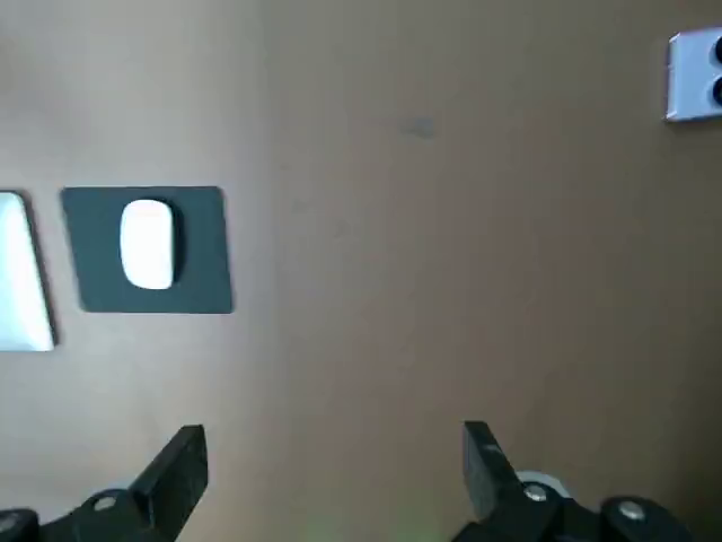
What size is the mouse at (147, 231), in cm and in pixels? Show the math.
True size ≈ 11.1 cm
Opposite edges: (147, 200), (147, 288)
Size in the image = 288 - 200 = 88 px
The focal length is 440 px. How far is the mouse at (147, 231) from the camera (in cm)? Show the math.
Depth = focal length * true size / size in the image = 440 * 11.1 / 88 = 55.5 cm
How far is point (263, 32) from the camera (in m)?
0.48
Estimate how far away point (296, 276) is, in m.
0.55
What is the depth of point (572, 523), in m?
0.09
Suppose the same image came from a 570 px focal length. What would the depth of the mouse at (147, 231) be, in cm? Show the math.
Depth = focal length * true size / size in the image = 570 * 11.1 / 88 = 71.9 cm
